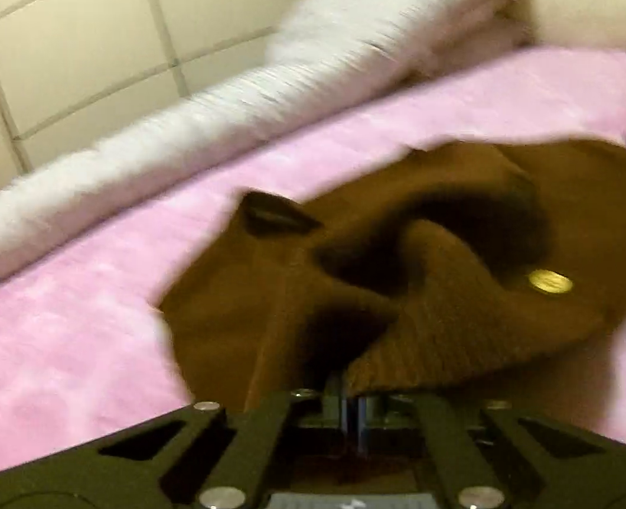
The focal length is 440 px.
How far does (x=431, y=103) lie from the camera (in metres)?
0.734

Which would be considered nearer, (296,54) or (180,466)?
(180,466)

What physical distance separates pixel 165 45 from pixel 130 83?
209 millimetres

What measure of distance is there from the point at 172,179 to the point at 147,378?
464mm

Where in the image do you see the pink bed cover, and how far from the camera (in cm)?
(36, 350), 38.1 cm

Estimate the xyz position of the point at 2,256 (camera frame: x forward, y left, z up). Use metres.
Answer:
(0.573, 0.500, -0.001)

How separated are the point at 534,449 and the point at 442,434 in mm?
19

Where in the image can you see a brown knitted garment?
[420,267]

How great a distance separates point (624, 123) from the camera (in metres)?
0.431

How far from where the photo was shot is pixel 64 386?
313 millimetres

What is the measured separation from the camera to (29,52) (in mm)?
1336

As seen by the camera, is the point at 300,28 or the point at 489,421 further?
the point at 300,28

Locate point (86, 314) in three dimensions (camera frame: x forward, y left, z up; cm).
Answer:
(41.6, 24.1, -6.1)

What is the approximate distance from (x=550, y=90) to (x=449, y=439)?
0.743 meters

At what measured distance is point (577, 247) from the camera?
0.231m

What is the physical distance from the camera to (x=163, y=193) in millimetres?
689

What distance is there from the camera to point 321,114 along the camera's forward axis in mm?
781

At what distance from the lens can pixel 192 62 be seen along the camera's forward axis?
5.482ft

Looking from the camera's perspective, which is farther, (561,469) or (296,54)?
(296,54)
